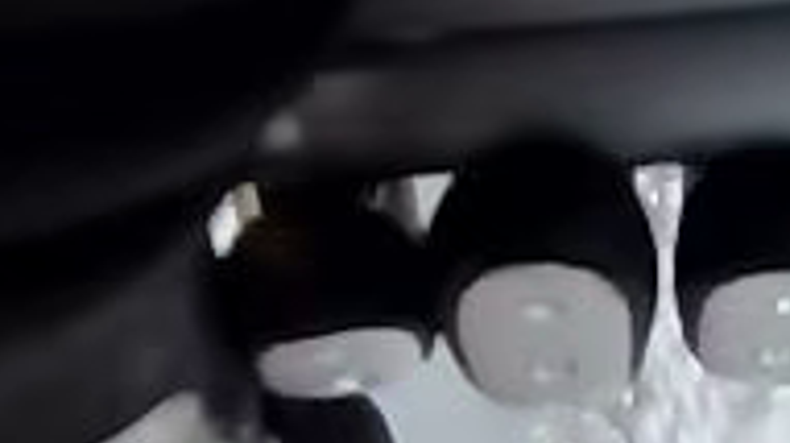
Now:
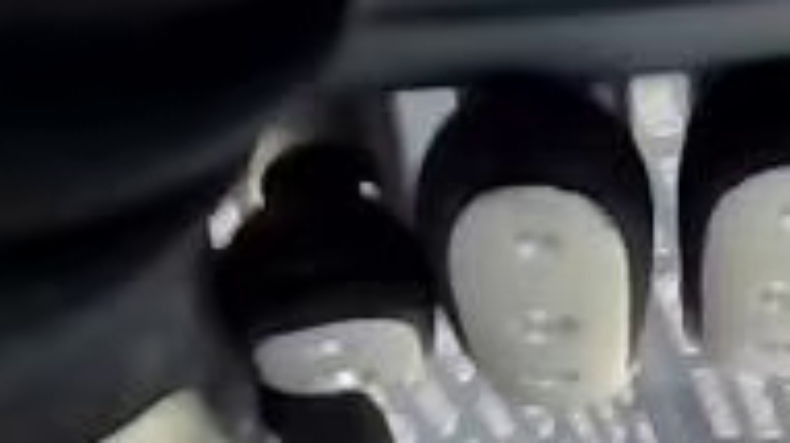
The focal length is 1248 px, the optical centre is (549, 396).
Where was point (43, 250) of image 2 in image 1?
on the gripper
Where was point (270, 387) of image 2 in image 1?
on the gripper
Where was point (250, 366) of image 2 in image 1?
on the gripper
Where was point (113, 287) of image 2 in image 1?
on the gripper
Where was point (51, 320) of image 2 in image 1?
on the gripper
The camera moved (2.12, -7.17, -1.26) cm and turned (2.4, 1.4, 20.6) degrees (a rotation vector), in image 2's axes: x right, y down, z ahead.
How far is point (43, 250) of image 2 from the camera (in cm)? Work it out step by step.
Same point in image 1: it moves with the camera, so can't triangulate
Estimated depth ≈ 6.6 cm
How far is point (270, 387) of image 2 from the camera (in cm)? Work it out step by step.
Same point in image 1: it moves with the camera, so can't triangulate
Estimated depth ≈ 9.9 cm
